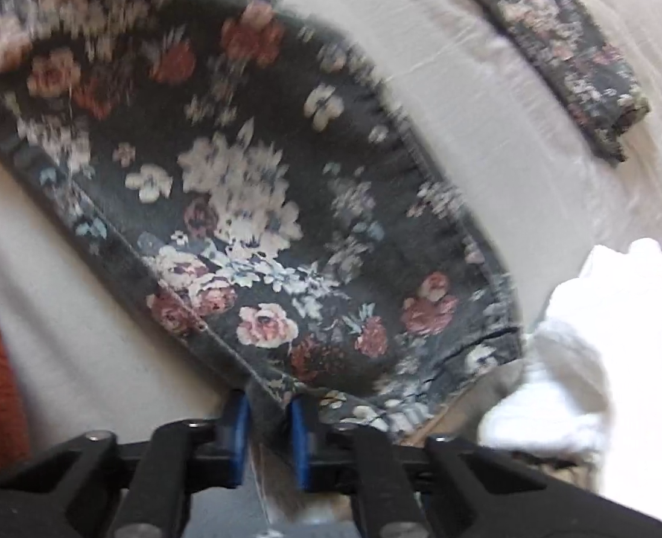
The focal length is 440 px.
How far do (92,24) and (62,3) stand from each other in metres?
0.019

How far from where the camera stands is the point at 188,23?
167mm

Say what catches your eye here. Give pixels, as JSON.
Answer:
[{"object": "crumpled white garment", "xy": [655, 374]}]

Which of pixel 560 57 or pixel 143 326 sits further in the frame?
pixel 560 57

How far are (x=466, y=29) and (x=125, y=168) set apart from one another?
0.231 m

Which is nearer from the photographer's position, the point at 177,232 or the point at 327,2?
the point at 177,232

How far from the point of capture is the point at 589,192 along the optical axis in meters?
0.283

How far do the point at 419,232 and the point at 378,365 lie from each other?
6.4 cm

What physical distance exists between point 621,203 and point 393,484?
12.86 inches

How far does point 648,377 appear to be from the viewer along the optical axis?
13.6 centimetres

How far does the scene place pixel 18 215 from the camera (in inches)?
6.18

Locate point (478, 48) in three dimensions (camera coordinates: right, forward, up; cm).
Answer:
(10.1, 26.3, 14.5)

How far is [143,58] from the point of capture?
6.60 inches

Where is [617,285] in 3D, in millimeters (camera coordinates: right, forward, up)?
(140, 188, -6)

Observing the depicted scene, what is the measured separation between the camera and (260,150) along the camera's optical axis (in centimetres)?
19.0

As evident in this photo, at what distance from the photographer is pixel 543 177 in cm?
26.5

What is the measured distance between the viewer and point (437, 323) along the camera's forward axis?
20.9 centimetres

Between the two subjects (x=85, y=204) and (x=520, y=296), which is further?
(x=520, y=296)
